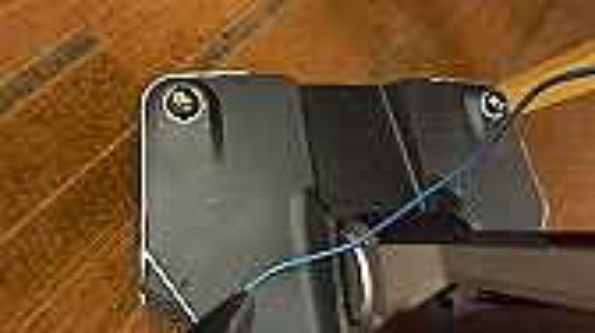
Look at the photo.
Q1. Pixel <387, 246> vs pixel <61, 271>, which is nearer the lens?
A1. Pixel <387, 246>.

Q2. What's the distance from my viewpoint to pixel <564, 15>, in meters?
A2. About 1.081 m.

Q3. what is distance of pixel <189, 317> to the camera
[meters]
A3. About 0.369 m.

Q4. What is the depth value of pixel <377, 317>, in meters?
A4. About 0.337 m.

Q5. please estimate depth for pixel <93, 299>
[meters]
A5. About 0.636 m.

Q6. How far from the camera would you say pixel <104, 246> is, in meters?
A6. About 0.656 m.

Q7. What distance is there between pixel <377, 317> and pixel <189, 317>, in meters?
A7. About 0.211 m.

